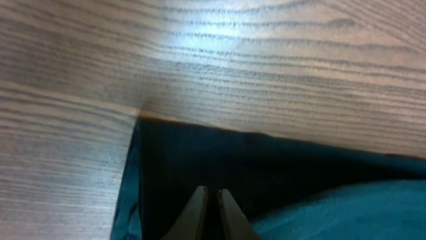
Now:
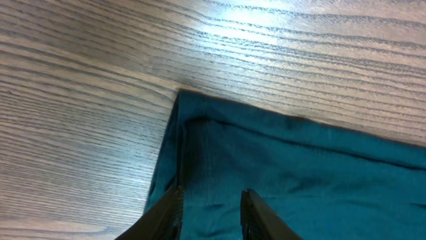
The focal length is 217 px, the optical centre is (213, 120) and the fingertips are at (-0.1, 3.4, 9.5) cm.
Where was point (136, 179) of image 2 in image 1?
[99, 205]
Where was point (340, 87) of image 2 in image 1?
[290, 102]
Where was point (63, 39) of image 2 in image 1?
[10, 72]
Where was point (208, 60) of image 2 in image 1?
[164, 85]
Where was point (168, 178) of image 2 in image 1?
[131, 203]
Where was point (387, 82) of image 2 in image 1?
[331, 95]
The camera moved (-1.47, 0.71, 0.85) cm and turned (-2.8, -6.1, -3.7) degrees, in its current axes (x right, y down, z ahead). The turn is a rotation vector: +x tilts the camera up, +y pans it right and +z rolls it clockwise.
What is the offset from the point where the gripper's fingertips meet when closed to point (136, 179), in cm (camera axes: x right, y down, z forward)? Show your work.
In image 1: (99, 205)
Lens distortion: small
With the camera's turn undone = (99, 205) rotated by (2.8, 6.1, 3.7) degrees = (124, 183)
Disparity in x = 124 − 136 = -12 px
Pixels from centre = 124 − 213 = -89 px
Depth = (focal length × move right − pixels from centre × move ahead) / disparity = (217 × (-1.47) − (-89) × 0.85) / (-12) = (-318.99 − (-75.65)) / (-12) = -243.34 / (-12) = 20.3 cm
Right of the camera = (x − centre x) × depth / focal length = (136 − 213) × 20.3 / 217 = -7.2 cm
Down from the camera = (y − centre y) × depth / focal length = (179 − 120) × 20.3 / 217 = 5.5 cm
From the fingertips = (right, down, depth) − fingertips = (-7.2, 5.5, 20.3) − (-0.1, 3.4, 9.5) = (-7.1, 2.1, 10.8) cm
Between the fingers? no
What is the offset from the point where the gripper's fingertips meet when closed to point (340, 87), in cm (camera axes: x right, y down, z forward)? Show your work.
In image 1: (290, 102)
Lens distortion: small
With the camera's turn undone = (290, 102) rotated by (2.8, 6.1, 3.7) degrees = (319, 96)
Disparity in x = 319 − 340 = -21 px
Pixels from centre = 319 − 213 = 106 px
Depth = (focal length × move right − pixels from centre × move ahead) / disparity = (217 × (-1.47) − 106 × 0.85) / (-21) = (-318.99 − 90.1) / (-21) = -409.09 / (-21) = 19.5 cm
Right of the camera = (x − centre x) × depth / focal length = (340 − 213) × 19.5 / 217 = 11.4 cm
Down from the camera = (y − centre y) × depth / focal length = (87 − 120) × 19.5 / 217 = -3.0 cm
From the fingertips = (right, down, depth) − fingertips = (11.4, -3.0, 19.5) − (-0.1, 3.4, 9.5) = (11.5, -6.4, 10.0) cm
Between the fingers? no
